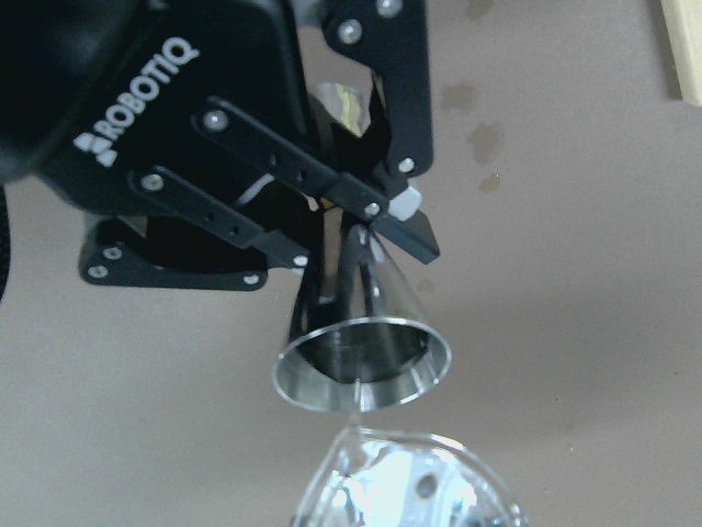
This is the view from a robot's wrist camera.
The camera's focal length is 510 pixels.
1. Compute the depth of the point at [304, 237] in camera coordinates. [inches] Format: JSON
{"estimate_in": 5.5}
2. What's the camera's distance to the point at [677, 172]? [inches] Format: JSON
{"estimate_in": 12.8}
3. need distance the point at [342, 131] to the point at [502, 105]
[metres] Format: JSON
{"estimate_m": 0.210}
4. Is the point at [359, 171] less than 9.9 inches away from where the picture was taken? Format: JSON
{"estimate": true}
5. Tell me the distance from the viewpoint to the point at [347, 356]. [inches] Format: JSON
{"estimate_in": 5.7}
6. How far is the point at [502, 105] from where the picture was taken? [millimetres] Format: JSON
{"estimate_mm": 310}
